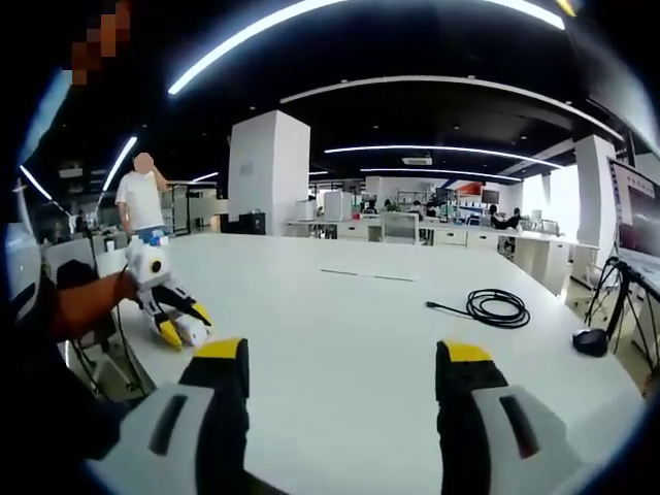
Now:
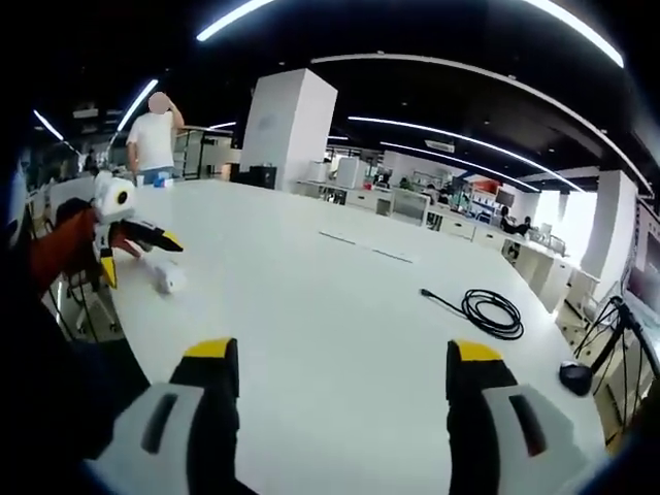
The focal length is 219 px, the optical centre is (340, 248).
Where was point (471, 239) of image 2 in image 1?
[466, 245]
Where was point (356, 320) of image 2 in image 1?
[372, 342]
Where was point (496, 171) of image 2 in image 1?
[476, 172]
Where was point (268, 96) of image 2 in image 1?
[245, 142]
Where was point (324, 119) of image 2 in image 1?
[302, 156]
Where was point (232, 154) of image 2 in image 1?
[219, 204]
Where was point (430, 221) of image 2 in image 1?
[423, 237]
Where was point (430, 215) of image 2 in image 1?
[421, 230]
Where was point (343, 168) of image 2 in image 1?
[329, 202]
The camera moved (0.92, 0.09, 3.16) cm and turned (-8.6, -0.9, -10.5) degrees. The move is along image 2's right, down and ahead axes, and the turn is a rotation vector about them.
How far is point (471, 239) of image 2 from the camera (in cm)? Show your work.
In image 1: (466, 245)
Lens distortion: too large to triangulate
Depth by eye ≈ 212.3 cm
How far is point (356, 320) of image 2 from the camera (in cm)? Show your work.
In image 1: (372, 342)
Lens distortion: too large to triangulate
Depth by eye ≈ 30.0 cm
